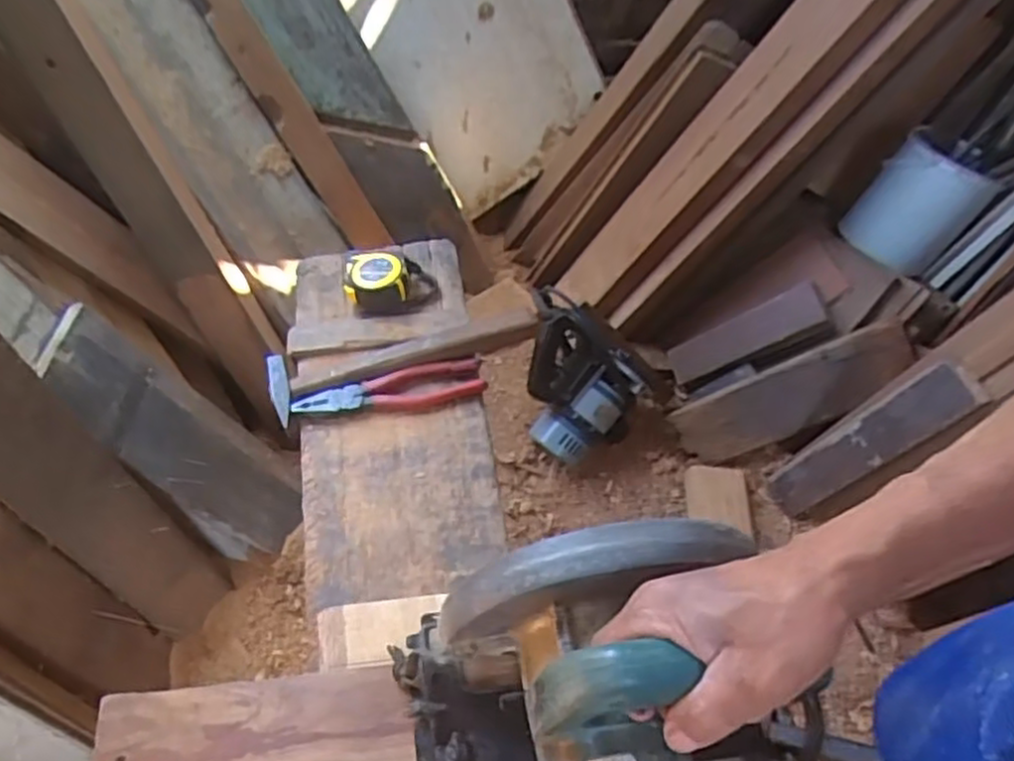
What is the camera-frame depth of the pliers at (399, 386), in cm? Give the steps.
Opposite edges: (289, 412), (480, 374)
Physical size across the view ~ 19.3 cm
Size in the image = sqrt((480 - 289)**2 + (412 - 374)**2) = 195 px
Focal length ~ 730 px
Distance = focal length * physical size / size in the image = 730 * 19.3 / 195 = 72.3 cm
